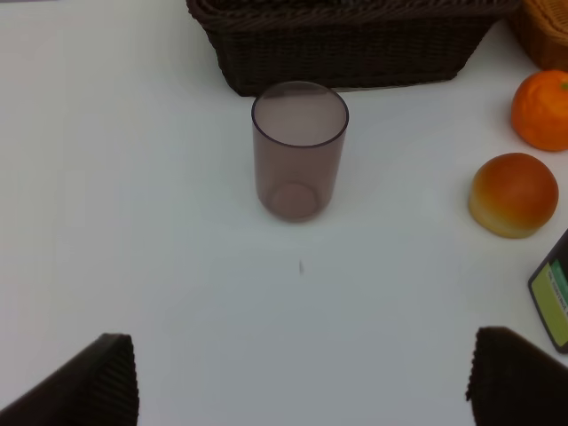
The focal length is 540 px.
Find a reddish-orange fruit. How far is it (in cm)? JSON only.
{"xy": [542, 111], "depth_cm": 47.0}
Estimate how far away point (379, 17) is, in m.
0.448
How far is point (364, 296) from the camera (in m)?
0.397
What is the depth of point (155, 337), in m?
0.370
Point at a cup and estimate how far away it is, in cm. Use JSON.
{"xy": [299, 149], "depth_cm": 35.2}
